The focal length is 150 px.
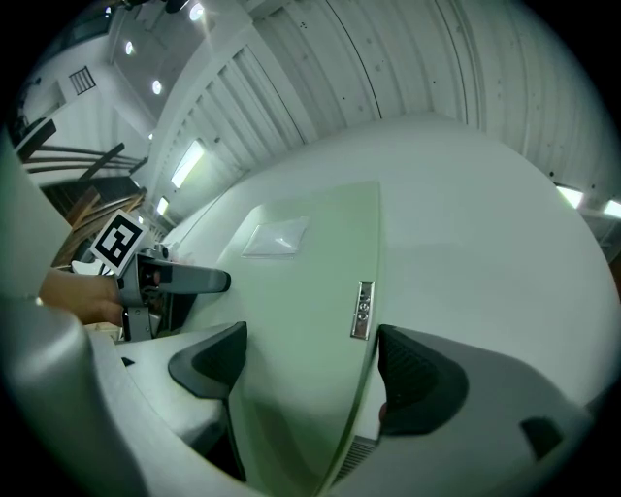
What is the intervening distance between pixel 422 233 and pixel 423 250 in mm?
35

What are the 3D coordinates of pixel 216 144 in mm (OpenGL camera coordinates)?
(-1128, 1251, -1353)

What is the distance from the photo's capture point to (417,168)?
12.02 inches

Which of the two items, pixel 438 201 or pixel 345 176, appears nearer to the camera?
pixel 438 201

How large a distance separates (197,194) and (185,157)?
1.043m

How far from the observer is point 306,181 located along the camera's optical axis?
1.758ft

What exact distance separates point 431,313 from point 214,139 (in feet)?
7.256

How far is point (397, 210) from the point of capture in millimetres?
253

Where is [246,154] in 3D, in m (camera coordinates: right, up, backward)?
(-0.740, 1.081, -1.440)

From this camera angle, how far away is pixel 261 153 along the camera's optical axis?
4.643ft

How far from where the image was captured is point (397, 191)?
28.4 centimetres

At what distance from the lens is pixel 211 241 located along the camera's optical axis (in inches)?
23.89

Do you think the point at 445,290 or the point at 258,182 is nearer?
the point at 445,290

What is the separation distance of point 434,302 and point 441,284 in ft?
0.084

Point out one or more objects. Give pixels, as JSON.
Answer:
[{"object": "board", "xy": [302, 321]}]

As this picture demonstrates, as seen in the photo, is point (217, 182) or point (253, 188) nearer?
point (253, 188)

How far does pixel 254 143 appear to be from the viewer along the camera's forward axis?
132.2 cm

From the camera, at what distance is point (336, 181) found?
430mm
